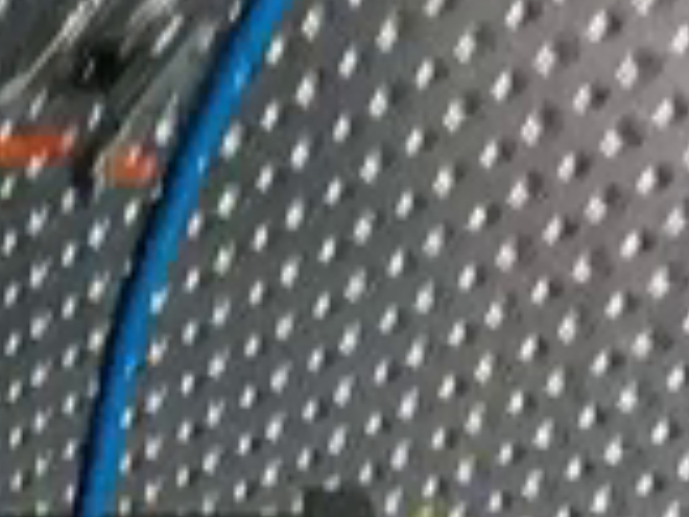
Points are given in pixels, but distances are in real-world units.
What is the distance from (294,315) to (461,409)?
57 millimetres

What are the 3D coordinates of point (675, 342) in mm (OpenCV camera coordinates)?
(90, 24, 452)

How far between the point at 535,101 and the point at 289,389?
123mm

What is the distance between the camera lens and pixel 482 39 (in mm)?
420

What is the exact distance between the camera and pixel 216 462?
512 millimetres

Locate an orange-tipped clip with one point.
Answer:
[75, 112]

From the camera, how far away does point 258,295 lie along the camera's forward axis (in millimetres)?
474

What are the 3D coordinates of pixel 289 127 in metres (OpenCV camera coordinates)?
(-0.015, -0.036, 0.441)

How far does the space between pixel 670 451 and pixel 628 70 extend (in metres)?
0.119

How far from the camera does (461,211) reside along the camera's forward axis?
44.3 cm

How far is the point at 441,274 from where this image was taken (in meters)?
0.455

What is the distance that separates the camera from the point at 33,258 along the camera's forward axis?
1.585ft

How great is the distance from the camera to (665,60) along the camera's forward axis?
410 millimetres

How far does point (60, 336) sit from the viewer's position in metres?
0.498
